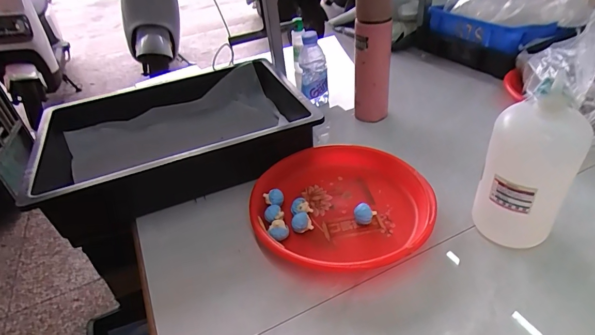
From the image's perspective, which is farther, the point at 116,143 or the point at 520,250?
the point at 116,143

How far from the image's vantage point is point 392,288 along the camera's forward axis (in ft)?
1.457

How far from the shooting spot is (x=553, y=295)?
420 mm

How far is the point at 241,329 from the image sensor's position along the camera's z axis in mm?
417

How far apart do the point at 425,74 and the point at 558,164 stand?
21.55 inches

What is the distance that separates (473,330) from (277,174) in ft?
1.081

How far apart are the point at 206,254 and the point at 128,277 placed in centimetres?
73.9

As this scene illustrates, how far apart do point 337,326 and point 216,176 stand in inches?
11.49

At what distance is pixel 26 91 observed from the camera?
6.675ft

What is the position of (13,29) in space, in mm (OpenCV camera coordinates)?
(-1526, -741, 1978)

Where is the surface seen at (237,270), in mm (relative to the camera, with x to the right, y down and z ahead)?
(-79, 135, 486)

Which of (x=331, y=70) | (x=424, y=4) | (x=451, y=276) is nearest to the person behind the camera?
(x=451, y=276)

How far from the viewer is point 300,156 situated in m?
0.611

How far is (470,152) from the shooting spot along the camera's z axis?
2.166ft

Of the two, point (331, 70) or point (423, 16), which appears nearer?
point (423, 16)

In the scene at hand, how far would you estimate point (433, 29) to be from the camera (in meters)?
0.922

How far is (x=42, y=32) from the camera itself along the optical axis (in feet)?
6.564

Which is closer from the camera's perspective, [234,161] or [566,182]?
[566,182]

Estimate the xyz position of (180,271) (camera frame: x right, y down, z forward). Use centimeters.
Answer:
(-15.7, 13.9, 49.5)

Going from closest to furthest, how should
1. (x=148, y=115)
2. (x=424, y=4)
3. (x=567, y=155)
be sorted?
(x=567, y=155)
(x=148, y=115)
(x=424, y=4)

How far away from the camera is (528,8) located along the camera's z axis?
0.787 metres

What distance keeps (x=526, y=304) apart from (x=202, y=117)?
64.7 cm

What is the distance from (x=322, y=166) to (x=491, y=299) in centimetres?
30.9
